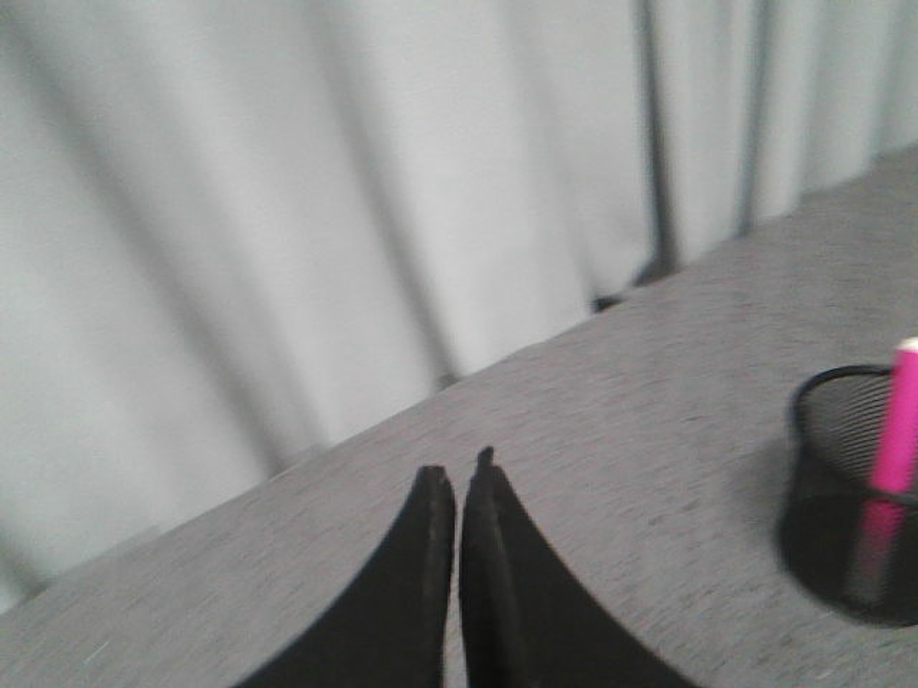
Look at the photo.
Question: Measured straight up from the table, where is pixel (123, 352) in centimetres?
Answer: 13.4

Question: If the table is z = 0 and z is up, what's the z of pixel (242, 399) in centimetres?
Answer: 5.1

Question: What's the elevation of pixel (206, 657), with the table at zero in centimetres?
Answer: 0.0

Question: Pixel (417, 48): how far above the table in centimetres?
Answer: 23.5

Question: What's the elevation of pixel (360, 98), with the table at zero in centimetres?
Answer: 21.0

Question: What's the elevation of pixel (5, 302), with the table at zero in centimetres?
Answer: 17.9

